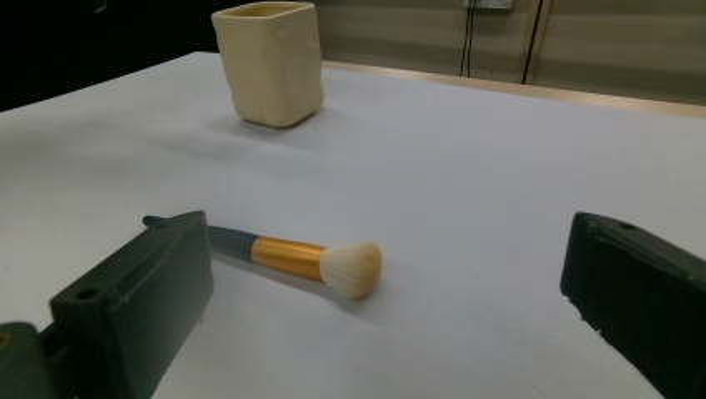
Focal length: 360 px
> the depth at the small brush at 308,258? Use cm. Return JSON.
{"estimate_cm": 19.9}
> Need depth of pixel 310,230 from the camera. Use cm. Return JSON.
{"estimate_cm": 24.5}
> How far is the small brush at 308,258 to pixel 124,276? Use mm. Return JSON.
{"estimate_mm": 142}
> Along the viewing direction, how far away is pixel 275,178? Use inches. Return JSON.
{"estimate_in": 11.8}
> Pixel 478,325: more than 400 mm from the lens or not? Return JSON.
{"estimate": false}
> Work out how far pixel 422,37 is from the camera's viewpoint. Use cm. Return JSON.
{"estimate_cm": 147.2}
